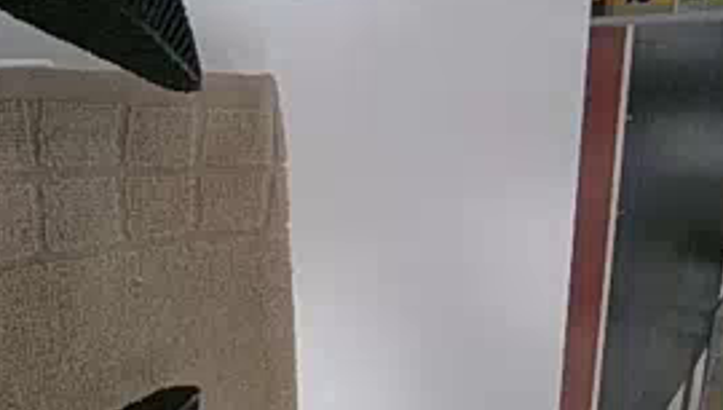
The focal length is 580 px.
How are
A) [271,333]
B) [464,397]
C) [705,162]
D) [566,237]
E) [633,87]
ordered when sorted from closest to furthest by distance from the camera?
[271,333] → [464,397] → [566,237] → [633,87] → [705,162]

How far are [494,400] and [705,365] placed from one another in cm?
604.6

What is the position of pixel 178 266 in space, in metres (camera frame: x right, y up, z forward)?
(-0.079, -0.027, 0.264)

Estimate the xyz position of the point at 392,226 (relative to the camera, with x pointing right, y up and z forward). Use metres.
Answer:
(0.020, -0.014, 0.366)

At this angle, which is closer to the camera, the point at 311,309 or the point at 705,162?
the point at 311,309

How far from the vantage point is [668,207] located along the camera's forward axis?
12.501 ft

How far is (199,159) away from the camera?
265 mm

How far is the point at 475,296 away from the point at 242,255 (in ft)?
0.75

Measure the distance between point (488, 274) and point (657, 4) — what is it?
183.1cm

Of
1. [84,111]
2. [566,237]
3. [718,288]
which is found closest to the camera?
[84,111]

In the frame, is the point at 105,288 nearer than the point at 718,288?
Yes

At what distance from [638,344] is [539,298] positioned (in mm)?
3683

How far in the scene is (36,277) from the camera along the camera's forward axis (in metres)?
0.22

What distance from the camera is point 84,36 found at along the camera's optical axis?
6.50 inches

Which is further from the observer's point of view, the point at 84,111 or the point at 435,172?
the point at 435,172

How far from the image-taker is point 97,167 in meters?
0.23

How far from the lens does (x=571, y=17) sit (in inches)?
20.04

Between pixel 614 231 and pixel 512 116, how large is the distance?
116.27 inches

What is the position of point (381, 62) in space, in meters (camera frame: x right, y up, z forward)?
(0.013, 0.081, 0.340)

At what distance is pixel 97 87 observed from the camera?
0.23 m

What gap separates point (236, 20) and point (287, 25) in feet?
0.09

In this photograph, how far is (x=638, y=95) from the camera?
3.09 m

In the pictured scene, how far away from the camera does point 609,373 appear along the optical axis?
3.36 meters
